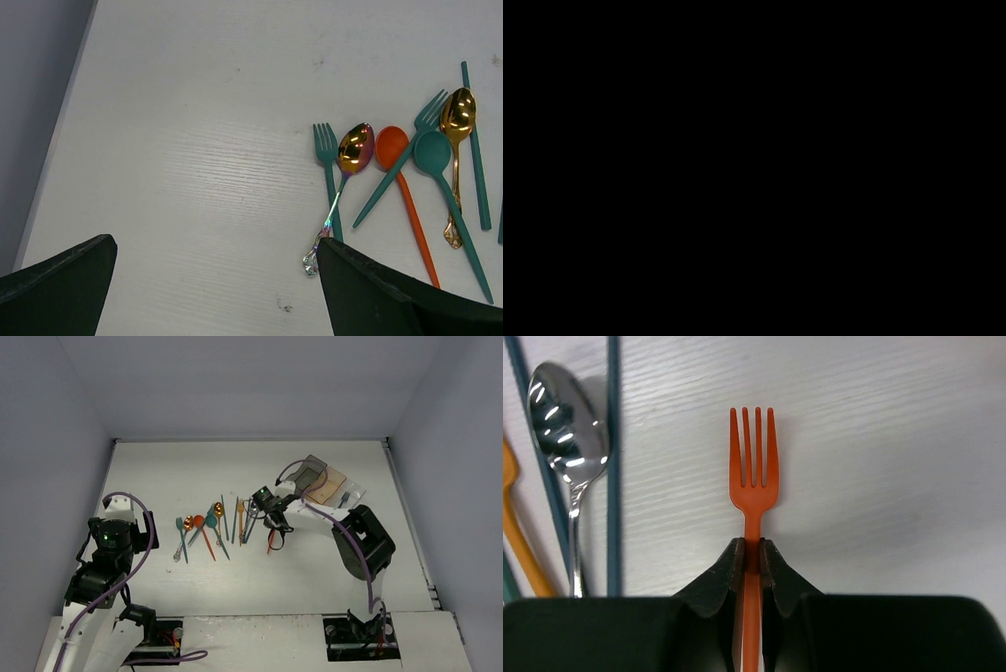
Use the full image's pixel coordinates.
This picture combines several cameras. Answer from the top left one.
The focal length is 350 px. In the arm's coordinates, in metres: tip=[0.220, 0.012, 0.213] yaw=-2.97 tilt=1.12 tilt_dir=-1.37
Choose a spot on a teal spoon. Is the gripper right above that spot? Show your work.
Teal spoon: pixel (433, 153)
Going straight down, the gripper lands at: (237, 269)
Gap right in the image: about 0.200 m
Gap up in the image: about 0.114 m
Image right, in the arm's axes = (cos(yaw), sin(yaw)) = (cos(-2.97), sin(-2.97)) = (-0.985, -0.171)
Image up, in the arm's axes = (-sin(yaw), cos(yaw)) = (0.171, -0.985)
Move = gap right * image right + gap up * image up = 0.200 * (-0.985, -0.171) + 0.114 * (0.171, -0.985) = (-0.178, -0.146) m
Target = tip + move = (0.220, 0.012) + (-0.178, -0.146) = (0.042, -0.134) m
Distance to move = sqrt((-0.178)^2 + (-0.146)^2) = 0.230 m
Lined up (within 0.02 m)? 0.230 >= 0.02, so no
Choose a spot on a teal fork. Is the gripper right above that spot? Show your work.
Teal fork: pixel (325, 163)
Going straight down, the gripper lands at: (237, 269)
Gap right in the image: about 0.092 m
Gap up in the image: about 0.106 m
Image right, in the arm's axes = (cos(yaw), sin(yaw)) = (cos(-2.97), sin(-2.97)) = (-0.985, -0.171)
Image up, in the arm's axes = (-sin(yaw), cos(yaw)) = (0.171, -0.985)
Move = gap right * image right + gap up * image up = 0.092 * (-0.985, -0.171) + 0.106 * (0.171, -0.985) = (-0.072, -0.120) m
Target = tip + move = (0.220, 0.012) + (-0.072, -0.120) = (0.148, -0.108) m
Distance to move = sqrt((-0.072)^2 + (-0.120)^2) = 0.140 m
Lined up (within 0.02 m)? 0.140 >= 0.02, so no
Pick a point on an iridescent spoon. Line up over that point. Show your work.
Iridescent spoon: pixel (354, 150)
Going straight down, the gripper lands at: (237, 269)
Gap right in the image: about 0.118 m
Gap up in the image: about 0.114 m
Image right, in the arm's axes = (cos(yaw), sin(yaw)) = (cos(-2.97), sin(-2.97)) = (-0.985, -0.171)
Image up, in the arm's axes = (-sin(yaw), cos(yaw)) = (0.171, -0.985)
Move = gap right * image right + gap up * image up = 0.118 * (-0.985, -0.171) + 0.114 * (0.171, -0.985) = (-0.097, -0.132) m
Target = tip + move = (0.220, 0.012) + (-0.097, -0.132) = (0.123, -0.120) m
Distance to move = sqrt((-0.097)^2 + (-0.132)^2) = 0.164 m
Lined up already (within 0.02 m)? 0.164 >= 0.02, so no
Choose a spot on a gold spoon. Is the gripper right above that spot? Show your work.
Gold spoon: pixel (460, 115)
Going straight down, the gripper lands at: (237, 269)
Gap right in the image: about 0.227 m
Gap up in the image: about 0.150 m
Image right, in the arm's axes = (cos(yaw), sin(yaw)) = (cos(-2.97), sin(-2.97)) = (-0.985, -0.171)
Image up, in the arm's axes = (-sin(yaw), cos(yaw)) = (0.171, -0.985)
Move = gap right * image right + gap up * image up = 0.227 * (-0.985, -0.171) + 0.150 * (0.171, -0.985) = (-0.198, -0.187) m
Target = tip + move = (0.220, 0.012) + (-0.198, -0.187) = (0.022, -0.175) m
Distance to move = sqrt((-0.198)^2 + (-0.187)^2) = 0.272 m
Lined up (within 0.02 m)? 0.272 >= 0.02, so no
